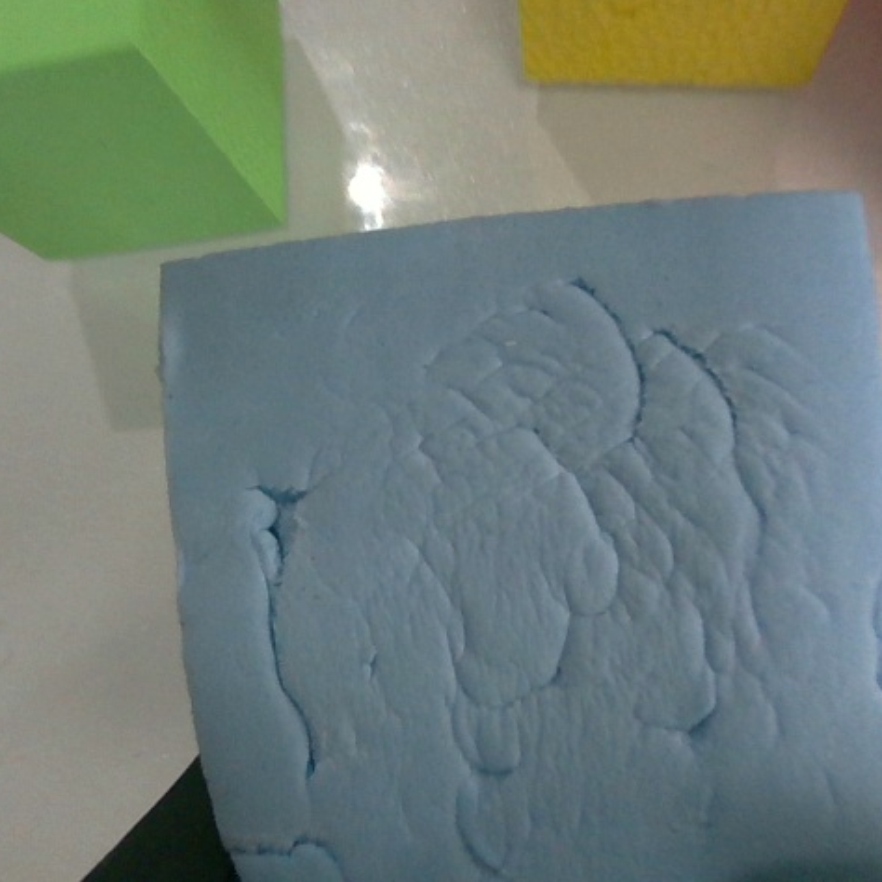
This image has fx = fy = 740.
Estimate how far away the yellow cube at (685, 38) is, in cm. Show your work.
Real size ≈ 6.0 cm
Edges: (523, 38), (828, 38)
Apparent size = 828 − 523 = 305 px
Distance from the camera = focal length × real size / apparent size = 740 × 6.0 / 305 = 14.6 cm
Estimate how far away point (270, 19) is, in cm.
17.5
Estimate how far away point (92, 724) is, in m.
0.17
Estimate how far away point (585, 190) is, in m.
0.17
